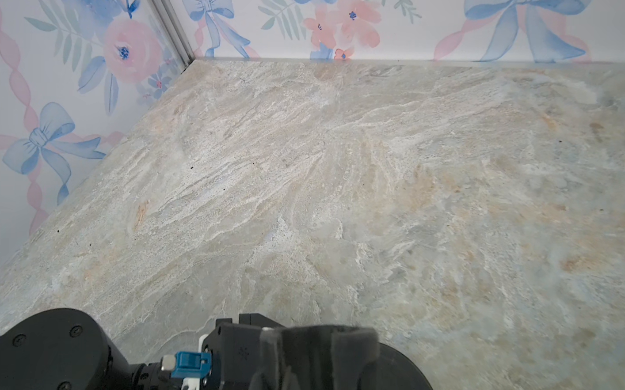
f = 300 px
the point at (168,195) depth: 0.470 meters
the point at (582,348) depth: 0.264 meters
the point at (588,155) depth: 0.380 meters
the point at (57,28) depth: 0.528 meters
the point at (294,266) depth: 0.353 meters
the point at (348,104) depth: 0.522 meters
